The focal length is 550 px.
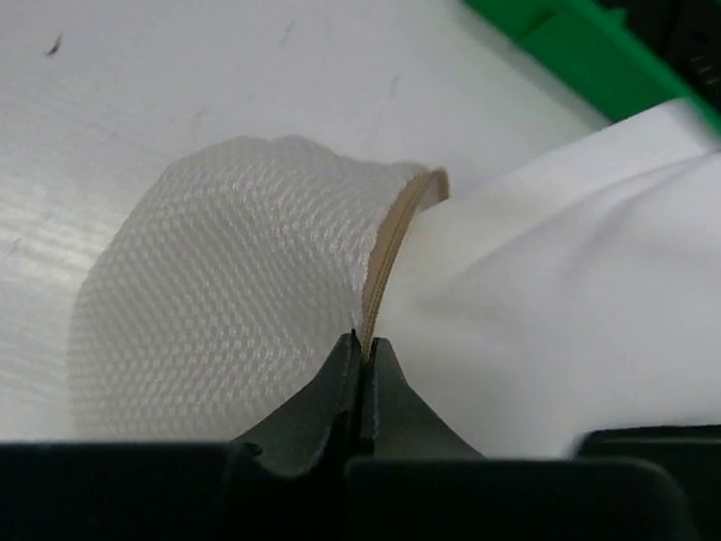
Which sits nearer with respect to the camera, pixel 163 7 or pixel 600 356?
pixel 600 356

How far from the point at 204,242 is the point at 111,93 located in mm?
78

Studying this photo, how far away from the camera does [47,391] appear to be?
0.222 metres

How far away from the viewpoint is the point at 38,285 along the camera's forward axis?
0.742ft

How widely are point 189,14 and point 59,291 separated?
0.466ft

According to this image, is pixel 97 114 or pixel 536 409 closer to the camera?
pixel 536 409

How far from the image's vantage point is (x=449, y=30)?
33.5 centimetres

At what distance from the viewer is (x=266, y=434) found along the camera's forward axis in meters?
0.082

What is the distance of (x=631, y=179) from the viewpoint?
0.510ft

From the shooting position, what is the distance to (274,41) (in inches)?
11.20

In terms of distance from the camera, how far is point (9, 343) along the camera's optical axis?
0.219 m

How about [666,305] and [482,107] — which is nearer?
[666,305]

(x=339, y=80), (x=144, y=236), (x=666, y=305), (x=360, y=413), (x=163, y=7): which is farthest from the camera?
(x=339, y=80)

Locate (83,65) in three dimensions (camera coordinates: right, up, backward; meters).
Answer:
(-0.120, 0.089, -0.245)

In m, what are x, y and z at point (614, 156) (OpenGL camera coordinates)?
(0.076, 0.034, -0.161)

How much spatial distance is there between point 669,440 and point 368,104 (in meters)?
0.227

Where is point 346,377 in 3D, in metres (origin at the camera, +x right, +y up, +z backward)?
(-0.003, -0.021, -0.110)

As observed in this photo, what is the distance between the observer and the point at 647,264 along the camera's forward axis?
14.8 cm

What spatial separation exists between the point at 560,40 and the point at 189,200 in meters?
0.242

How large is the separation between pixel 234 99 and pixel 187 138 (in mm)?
31

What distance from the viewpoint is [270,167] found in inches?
10.22

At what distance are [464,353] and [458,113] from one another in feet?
0.688

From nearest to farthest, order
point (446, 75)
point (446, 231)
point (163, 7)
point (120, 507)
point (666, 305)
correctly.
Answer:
point (120, 507) → point (666, 305) → point (446, 231) → point (163, 7) → point (446, 75)
